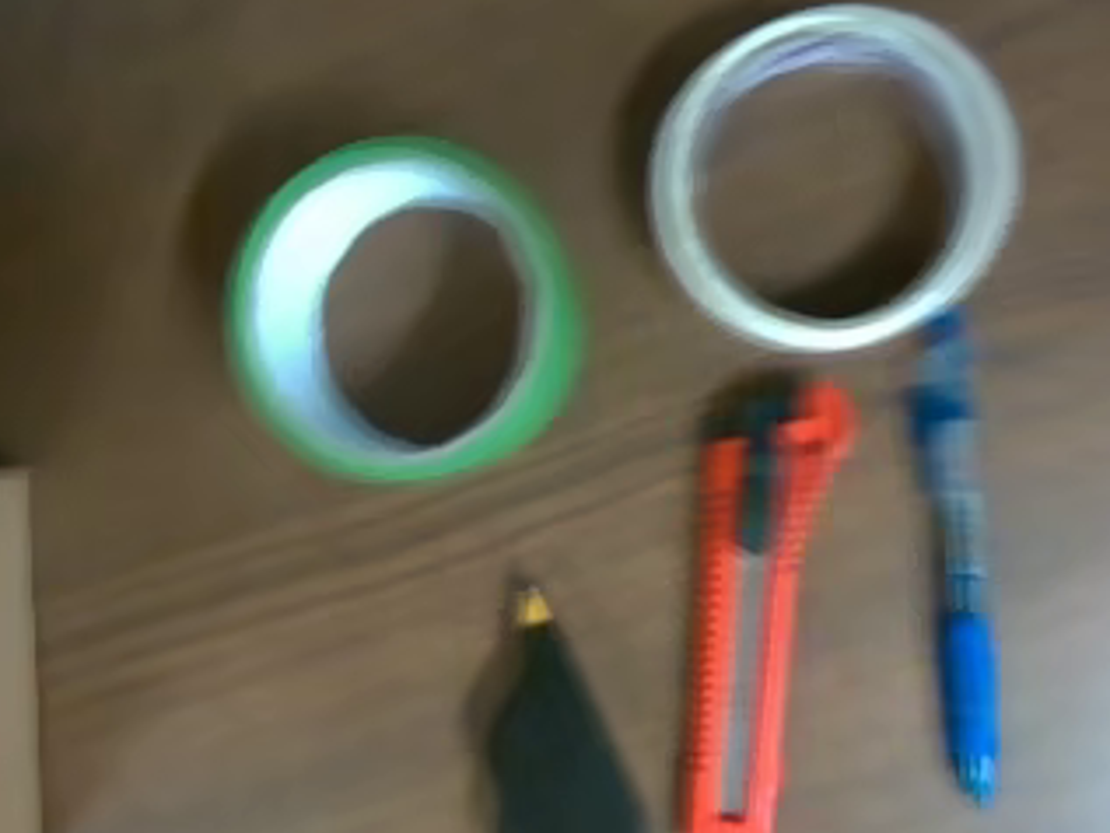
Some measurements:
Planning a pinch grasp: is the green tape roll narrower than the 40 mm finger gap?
No

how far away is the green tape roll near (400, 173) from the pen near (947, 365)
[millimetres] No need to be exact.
Straight line: 162 mm.

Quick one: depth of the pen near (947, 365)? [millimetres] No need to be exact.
That's 324 mm.

